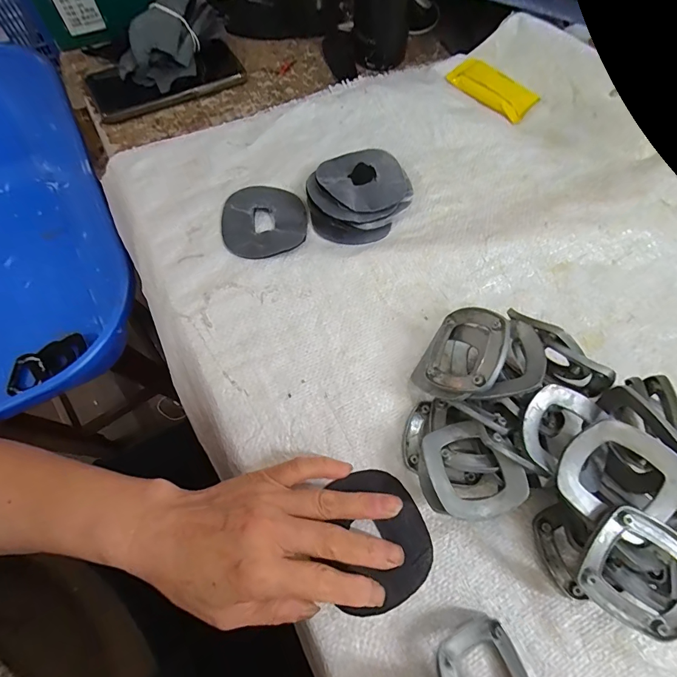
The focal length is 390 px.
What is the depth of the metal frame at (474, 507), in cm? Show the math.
Edge pixels: (418, 474), (526, 474)
Physical size ≈ 7.0 cm
Size in pixels = 526 - 418 = 108 px
Distance from the camera = focal length · physical size / size in pixels = 390 · 7.0 / 108 = 25.3 cm
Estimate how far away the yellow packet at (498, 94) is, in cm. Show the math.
Edge pixels: (455, 66), (527, 112)
Physical size ≈ 9.6 cm
Size in pixels = √((527 - 455)² + (112 - 66)²) = 85 px
Distance from the camera = focal length · physical size / size in pixels = 390 · 9.6 / 85 = 44.0 cm
